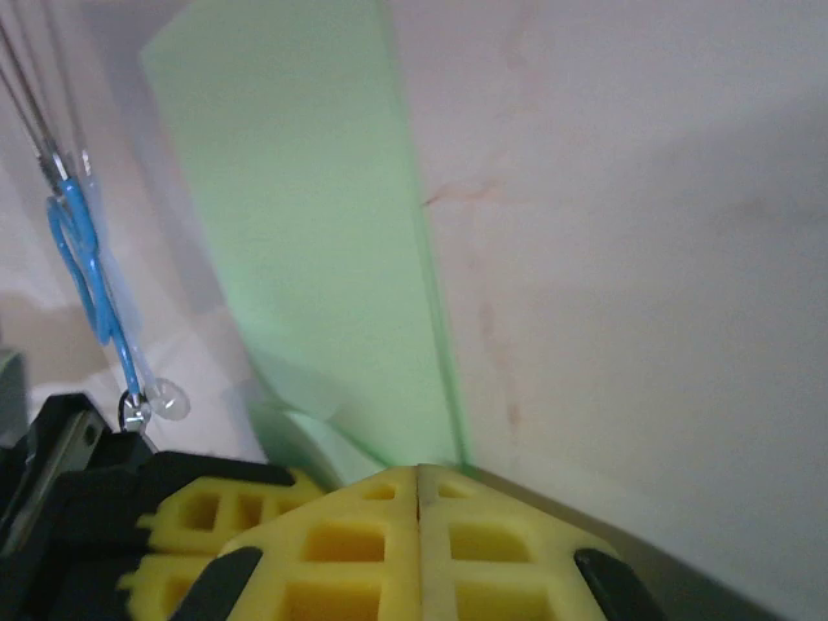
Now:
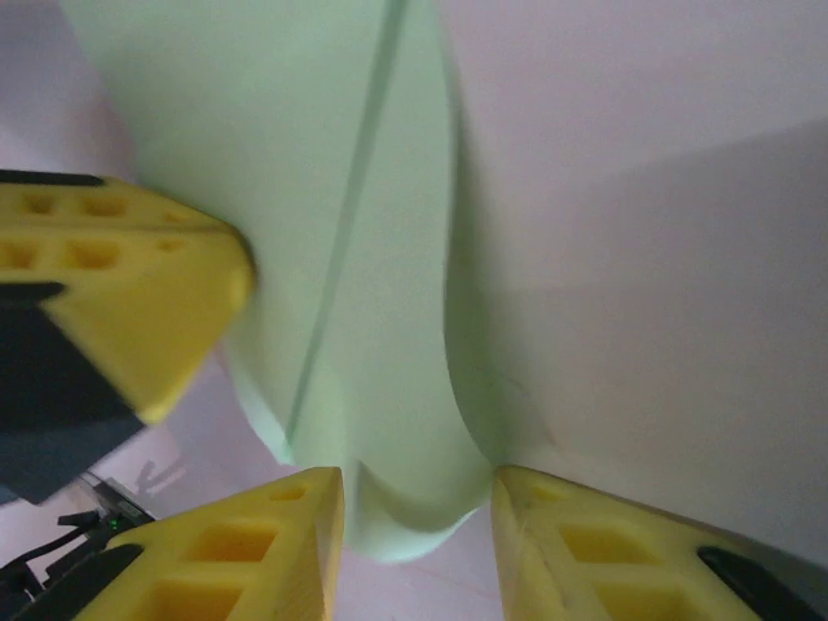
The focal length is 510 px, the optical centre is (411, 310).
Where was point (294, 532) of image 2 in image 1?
on the gripper
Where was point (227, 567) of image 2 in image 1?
on the gripper
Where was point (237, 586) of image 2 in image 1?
on the gripper
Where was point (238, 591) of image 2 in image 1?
on the gripper
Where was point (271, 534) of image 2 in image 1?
on the gripper
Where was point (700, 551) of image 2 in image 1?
on the gripper
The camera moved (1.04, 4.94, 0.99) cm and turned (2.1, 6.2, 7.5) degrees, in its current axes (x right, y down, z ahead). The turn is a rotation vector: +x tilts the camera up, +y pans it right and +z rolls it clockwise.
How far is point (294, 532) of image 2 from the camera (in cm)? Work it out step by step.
In image 1: it moves with the camera, so can't triangulate
Depth by eye ≈ 6.8 cm
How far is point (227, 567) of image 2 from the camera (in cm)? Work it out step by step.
In image 1: it moves with the camera, so can't triangulate
Depth by eye ≈ 6.0 cm
